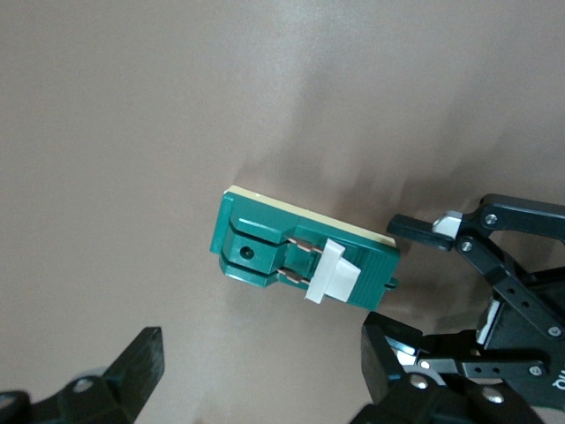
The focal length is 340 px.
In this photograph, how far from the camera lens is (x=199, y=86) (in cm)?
22.3

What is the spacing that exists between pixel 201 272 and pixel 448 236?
0.179 meters

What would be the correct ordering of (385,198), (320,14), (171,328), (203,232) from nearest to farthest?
(320,14)
(385,198)
(203,232)
(171,328)

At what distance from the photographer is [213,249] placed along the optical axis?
9.05 inches

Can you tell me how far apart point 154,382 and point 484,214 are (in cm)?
16.6

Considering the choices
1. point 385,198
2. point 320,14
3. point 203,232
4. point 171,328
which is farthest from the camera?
point 171,328

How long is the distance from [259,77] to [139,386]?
179 millimetres

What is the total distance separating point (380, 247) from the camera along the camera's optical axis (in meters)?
0.210

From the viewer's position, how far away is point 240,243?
20.1 centimetres

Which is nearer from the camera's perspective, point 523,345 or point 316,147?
point 523,345

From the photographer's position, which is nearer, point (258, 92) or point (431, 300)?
point (258, 92)

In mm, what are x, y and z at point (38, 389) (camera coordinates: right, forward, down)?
(-250, 344, 178)

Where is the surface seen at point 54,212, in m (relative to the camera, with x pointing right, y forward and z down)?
(-0.186, 0.274, -0.001)

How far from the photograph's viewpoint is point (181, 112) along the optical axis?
23.1cm

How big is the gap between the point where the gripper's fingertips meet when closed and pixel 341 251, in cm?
6.6

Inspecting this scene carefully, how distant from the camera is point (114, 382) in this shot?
0.370 ft

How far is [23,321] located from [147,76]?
263 mm

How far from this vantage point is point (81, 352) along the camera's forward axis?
12.49 inches

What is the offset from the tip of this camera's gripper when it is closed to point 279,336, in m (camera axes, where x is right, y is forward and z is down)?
(0.007, 0.110, 0.039)

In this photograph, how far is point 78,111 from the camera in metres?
0.244

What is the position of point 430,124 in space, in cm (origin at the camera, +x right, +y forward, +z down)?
(8.9, 20.8, -5.4)

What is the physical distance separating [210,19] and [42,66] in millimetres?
130

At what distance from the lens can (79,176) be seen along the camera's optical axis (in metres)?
0.259

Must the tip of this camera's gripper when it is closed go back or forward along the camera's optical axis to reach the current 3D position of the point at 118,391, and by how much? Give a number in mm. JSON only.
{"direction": "back", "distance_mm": 52}

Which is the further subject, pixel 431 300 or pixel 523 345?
pixel 431 300

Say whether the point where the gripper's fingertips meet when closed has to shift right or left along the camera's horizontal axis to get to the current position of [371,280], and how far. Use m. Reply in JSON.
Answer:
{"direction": "right", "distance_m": 0.065}

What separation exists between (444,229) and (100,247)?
0.832 ft
